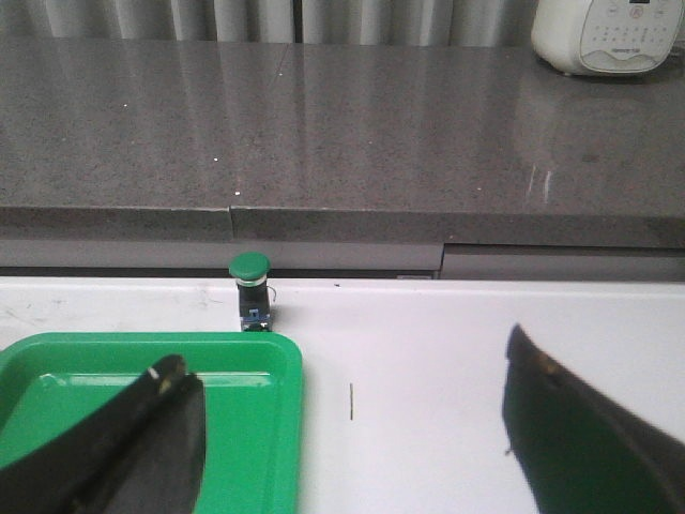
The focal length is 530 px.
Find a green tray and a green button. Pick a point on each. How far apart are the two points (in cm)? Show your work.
Green tray: at (58, 377), depth ≈ 47.2 cm
Green button: at (248, 267), depth ≈ 49.1 cm
Offset in the image plane ≈ 19.1 cm
Depth offset = 49.1 − 47.2 = 1.9 cm
Straight-line distance = √(offset in the image plane² + depth offset²) = √(19.1² + 1.9²) = 19.2 cm
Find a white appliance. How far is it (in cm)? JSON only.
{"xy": [581, 36], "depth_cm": 83.5}
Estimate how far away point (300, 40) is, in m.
1.12
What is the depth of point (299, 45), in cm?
105.2
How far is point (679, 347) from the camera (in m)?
0.51
